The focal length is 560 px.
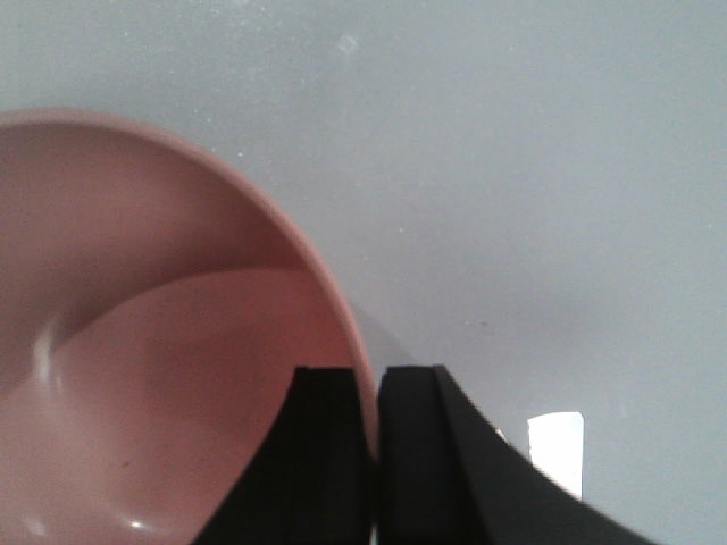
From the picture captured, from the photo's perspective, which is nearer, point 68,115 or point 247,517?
point 247,517

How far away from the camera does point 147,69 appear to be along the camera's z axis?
7.03 inches

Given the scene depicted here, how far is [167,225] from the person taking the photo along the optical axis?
0.518 feet

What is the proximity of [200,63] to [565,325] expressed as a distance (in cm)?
13.8

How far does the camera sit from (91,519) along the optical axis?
0.522 ft

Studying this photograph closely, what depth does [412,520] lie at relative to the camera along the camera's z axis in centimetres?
7.4

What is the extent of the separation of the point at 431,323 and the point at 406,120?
0.06 m

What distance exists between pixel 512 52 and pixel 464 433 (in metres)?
0.13

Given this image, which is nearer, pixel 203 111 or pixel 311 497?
pixel 311 497

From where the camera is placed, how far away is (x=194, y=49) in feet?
0.58

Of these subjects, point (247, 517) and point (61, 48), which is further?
point (61, 48)

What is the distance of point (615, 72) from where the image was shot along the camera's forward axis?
0.17 metres

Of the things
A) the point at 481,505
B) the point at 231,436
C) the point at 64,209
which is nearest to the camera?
the point at 481,505

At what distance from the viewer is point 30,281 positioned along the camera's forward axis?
0.510ft

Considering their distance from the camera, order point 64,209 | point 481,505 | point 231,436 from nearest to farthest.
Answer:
point 481,505, point 64,209, point 231,436

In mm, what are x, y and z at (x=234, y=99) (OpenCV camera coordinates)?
(-39, -50, 176)

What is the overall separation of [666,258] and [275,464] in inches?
5.37

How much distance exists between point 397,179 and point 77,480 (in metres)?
0.13

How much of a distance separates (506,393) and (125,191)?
0.12m

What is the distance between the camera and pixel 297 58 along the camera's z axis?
6.88 inches

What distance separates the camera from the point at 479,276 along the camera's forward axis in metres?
0.17

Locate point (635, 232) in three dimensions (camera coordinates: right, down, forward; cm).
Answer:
(8.1, -0.8, 16.7)

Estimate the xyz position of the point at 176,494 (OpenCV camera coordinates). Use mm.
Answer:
(-54, 69, 166)
